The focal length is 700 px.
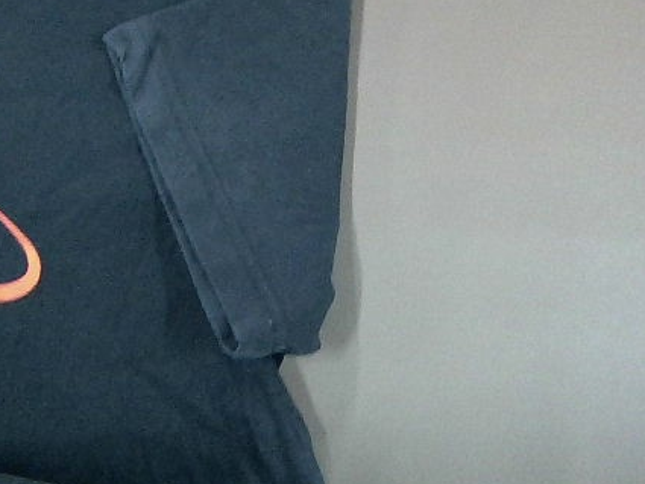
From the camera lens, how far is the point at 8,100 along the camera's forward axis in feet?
1.156

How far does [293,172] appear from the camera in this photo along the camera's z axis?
14.18 inches

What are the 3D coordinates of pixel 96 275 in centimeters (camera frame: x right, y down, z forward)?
(-11.3, 1.7, 34.4)

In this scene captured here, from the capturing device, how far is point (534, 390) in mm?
348

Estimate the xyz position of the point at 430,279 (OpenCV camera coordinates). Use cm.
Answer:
(5.3, 1.9, 35.6)

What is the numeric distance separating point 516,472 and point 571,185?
0.478 feet

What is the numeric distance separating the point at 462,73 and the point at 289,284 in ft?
0.472

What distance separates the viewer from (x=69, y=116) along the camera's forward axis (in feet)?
1.158

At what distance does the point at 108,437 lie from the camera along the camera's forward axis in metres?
0.328

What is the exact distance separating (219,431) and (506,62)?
0.240m

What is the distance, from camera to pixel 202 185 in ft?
1.159

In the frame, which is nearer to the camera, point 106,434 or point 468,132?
point 106,434

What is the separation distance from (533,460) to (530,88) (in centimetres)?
18.8

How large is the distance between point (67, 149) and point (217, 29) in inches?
3.89

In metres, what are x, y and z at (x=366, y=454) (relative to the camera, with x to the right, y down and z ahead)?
(0.021, 0.103, 0.337)

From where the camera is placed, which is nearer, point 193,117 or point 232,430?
point 232,430

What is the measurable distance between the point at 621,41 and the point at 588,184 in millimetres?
80

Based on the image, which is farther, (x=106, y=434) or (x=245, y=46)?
(x=245, y=46)

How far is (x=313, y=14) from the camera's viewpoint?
379mm

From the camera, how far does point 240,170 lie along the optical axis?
0.358 metres

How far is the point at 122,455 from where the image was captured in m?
0.327
